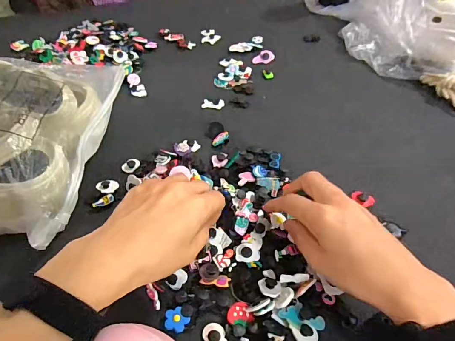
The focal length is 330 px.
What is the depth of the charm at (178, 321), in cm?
31.9
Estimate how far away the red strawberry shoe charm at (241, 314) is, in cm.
31.8
